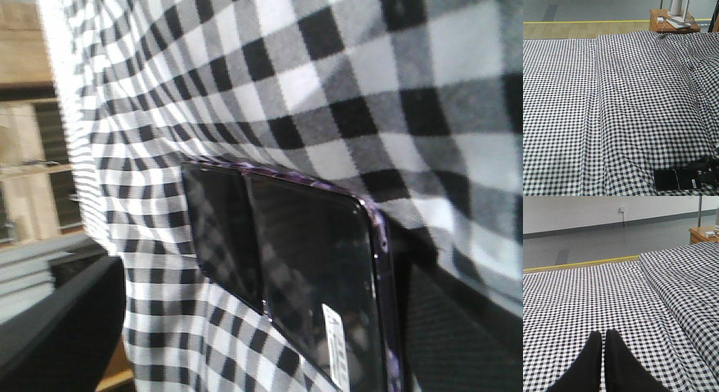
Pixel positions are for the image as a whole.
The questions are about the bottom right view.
Input: Camera-to-surface at x=654, y=376 range?
Output: 66.4 cm
Input: Camera-to-grey floor at x=552, y=251 range?
Output: 358.5 cm
Input: Camera-to-surface at x=688, y=271 range?
Output: 111.9 cm
Input: Camera-to-surface at x=715, y=338 range?
Output: 67.9 cm
Input: Camera-to-surface at x=634, y=358 range?
Output: 8.9 cm
Input: Camera-to-surface at x=663, y=294 range?
Output: 100.8 cm
Input: From the camera, how far is the surface at x=575, y=374?
Output: 7.9 cm
Input: From where this photo was taken, how far away is the surface at x=702, y=244?
Output: 138.9 cm
